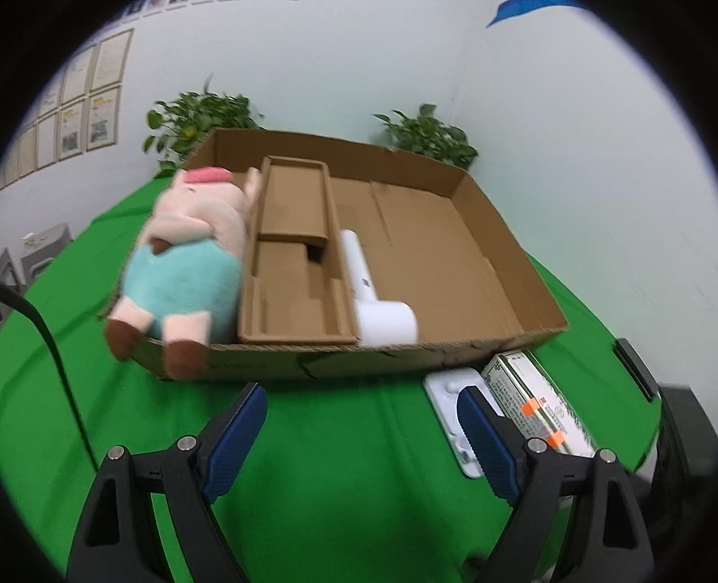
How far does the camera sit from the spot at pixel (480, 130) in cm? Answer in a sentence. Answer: I'd estimate 88.7 centimetres.
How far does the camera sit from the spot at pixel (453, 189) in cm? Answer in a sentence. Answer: I'd estimate 47.6 centimetres.
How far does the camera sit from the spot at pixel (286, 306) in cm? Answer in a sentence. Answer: I'd estimate 22.0 centimetres.
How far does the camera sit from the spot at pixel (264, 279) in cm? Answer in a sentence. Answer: I'd estimate 23.1 centimetres.
